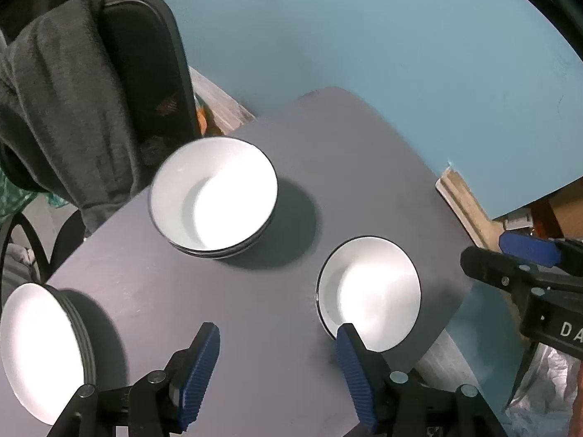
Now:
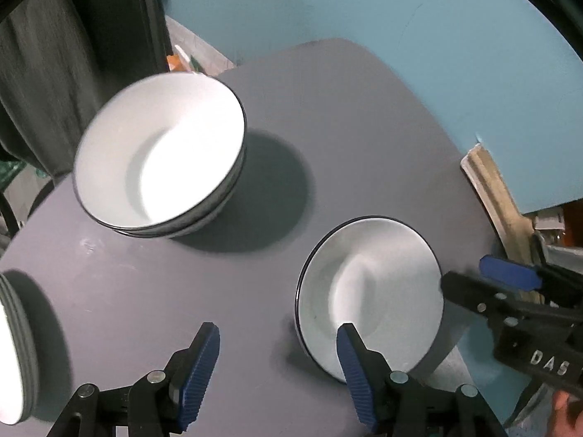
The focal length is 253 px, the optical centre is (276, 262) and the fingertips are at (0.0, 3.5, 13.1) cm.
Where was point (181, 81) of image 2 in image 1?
[219, 142]
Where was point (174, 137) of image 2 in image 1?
[216, 183]
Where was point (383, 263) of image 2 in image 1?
[377, 272]
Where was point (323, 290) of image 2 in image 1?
[334, 296]
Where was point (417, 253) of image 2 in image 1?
[400, 263]
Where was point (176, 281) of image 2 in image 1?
[222, 292]
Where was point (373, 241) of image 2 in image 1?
[367, 255]
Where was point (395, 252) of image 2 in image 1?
[384, 262]
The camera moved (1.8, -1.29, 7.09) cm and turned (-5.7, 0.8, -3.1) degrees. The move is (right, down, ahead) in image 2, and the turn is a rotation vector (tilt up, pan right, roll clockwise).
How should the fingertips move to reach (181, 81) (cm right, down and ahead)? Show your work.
Match in image 1: (219, 142)
Lens distortion: too large to triangulate
Depth by eye ~ 12.3 cm
Right of the camera ~ -6.1 cm
Down from the camera ~ -11.5 cm
From the fingertips = (right, down, depth) - fingertips = (-6.1, -11.5, 12.3) - (0.0, 3.5, 13.1) = (-6.1, -15.0, -0.8) cm
Would the fingertips close on that exact spot? no
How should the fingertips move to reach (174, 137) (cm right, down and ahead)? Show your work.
Match in image 1: (216, 183)
Lens distortion: too large to triangulate
Depth by eye ~ 17.0 cm
Right of the camera ~ -8.1 cm
Down from the camera ~ -9.8 cm
From the fingertips = (right, down, depth) - fingertips = (-8.1, -9.8, 17.0) - (0.0, 3.5, 13.1) = (-8.1, -13.3, 3.9) cm
Would the fingertips close on that exact spot? no
